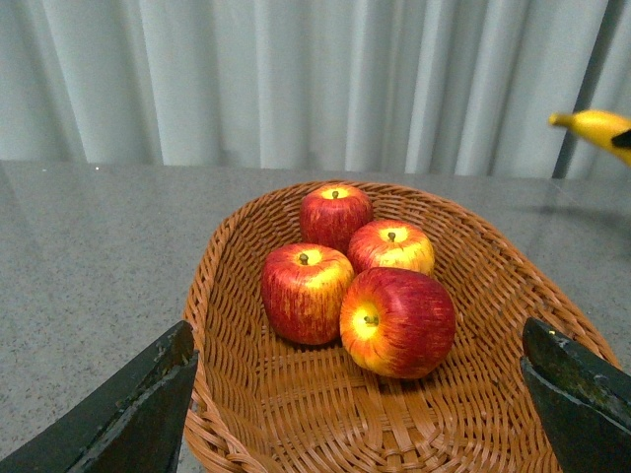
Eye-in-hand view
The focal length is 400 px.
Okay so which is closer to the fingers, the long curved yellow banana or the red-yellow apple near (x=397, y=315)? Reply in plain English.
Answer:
Comparing distances from the fingertips to the long curved yellow banana and to the red-yellow apple near (x=397, y=315), the shorter one belongs to the red-yellow apple.
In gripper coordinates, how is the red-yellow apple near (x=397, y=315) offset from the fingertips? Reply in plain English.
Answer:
Measured from the fingertips in the gripper's own frame, the red-yellow apple near (x=397, y=315) lies 1.5 inches to the right, 3.0 inches down and 3.7 inches forward.
